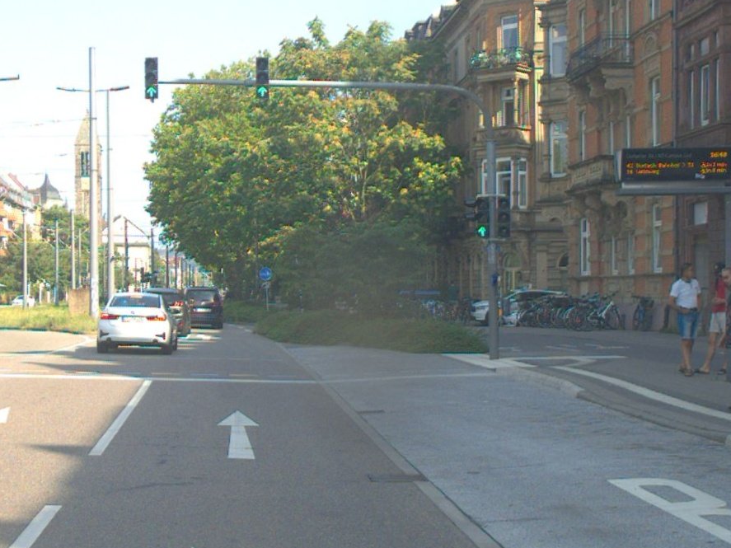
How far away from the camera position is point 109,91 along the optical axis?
4811 centimetres

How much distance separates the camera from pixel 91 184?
1888 inches

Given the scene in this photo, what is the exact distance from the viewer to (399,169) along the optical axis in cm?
6714

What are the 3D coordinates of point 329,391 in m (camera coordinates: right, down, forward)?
(-0.56, 1.71, 20.44)

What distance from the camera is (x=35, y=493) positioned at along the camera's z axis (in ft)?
32.6

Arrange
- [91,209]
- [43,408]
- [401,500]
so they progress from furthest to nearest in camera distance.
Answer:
[91,209], [43,408], [401,500]

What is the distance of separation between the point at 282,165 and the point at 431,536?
65.4 m

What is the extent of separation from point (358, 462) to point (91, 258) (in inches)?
1451

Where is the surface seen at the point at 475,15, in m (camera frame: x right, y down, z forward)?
(5.57, -12.68, 69.59)

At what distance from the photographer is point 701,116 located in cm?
3488

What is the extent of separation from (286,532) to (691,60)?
28.7 m

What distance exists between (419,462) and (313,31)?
6286 cm

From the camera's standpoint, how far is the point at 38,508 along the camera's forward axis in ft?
30.2

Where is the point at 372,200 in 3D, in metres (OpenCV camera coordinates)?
(0.32, -3.75, 72.03)

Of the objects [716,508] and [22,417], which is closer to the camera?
[716,508]

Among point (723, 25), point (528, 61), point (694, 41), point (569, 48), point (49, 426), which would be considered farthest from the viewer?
point (528, 61)

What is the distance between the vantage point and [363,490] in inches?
416

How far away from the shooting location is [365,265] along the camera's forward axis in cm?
3816

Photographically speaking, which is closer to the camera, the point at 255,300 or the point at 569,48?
the point at 569,48

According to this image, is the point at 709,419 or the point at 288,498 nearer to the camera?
the point at 288,498

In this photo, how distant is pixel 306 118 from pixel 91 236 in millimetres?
23065

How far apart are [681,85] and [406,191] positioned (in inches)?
1277

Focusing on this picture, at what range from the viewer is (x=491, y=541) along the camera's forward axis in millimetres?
8525
